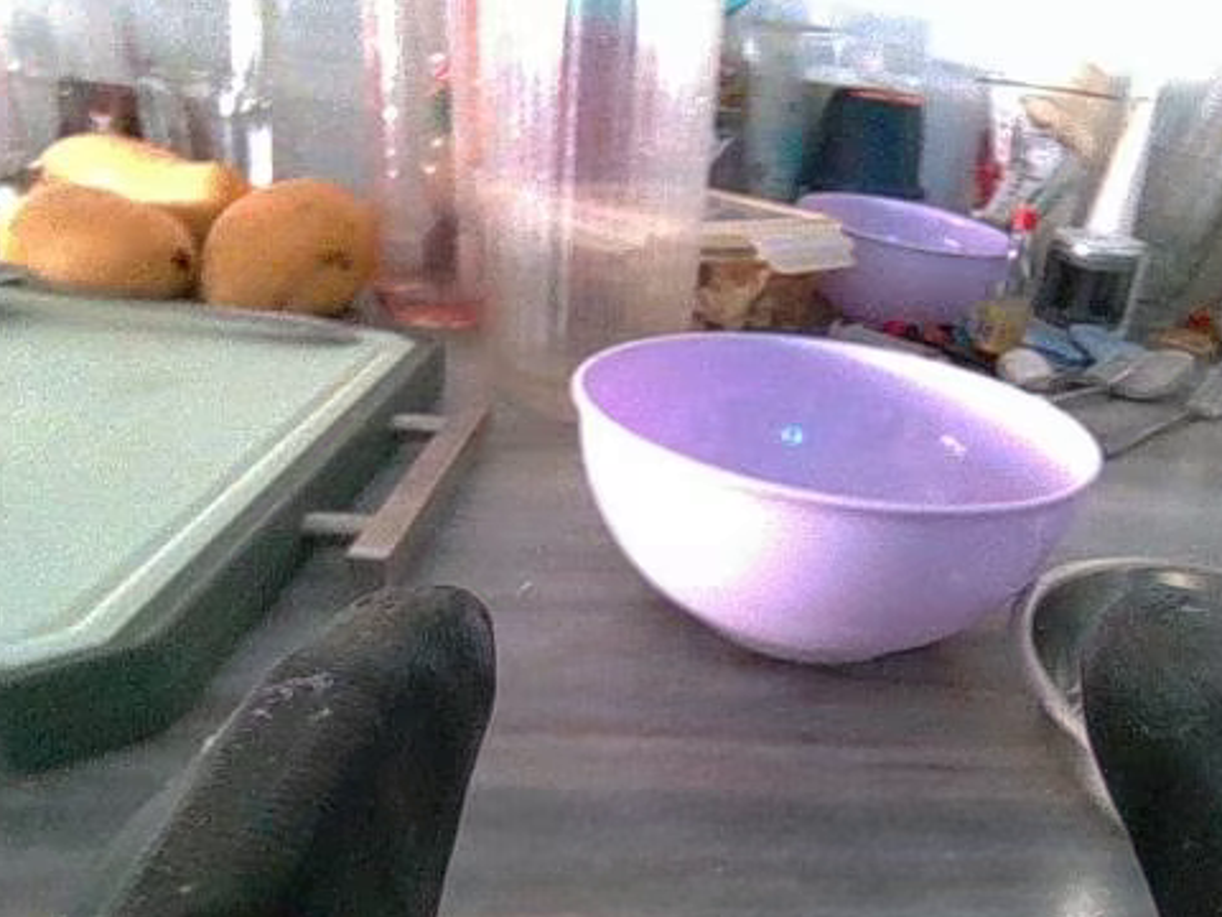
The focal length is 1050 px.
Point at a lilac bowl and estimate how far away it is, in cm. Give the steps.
Pixel: (780, 510)
Endpoints: (594, 497), (1078, 497)
Apparent size = 1078 - 594 = 484 px
Physical size ≈ 11.2 cm
Depth = focal length × physical size / apparent size = 1050 × 11.2 / 484 = 24.3 cm
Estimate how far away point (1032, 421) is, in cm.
29.6
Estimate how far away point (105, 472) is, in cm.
29.4
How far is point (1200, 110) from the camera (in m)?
0.70
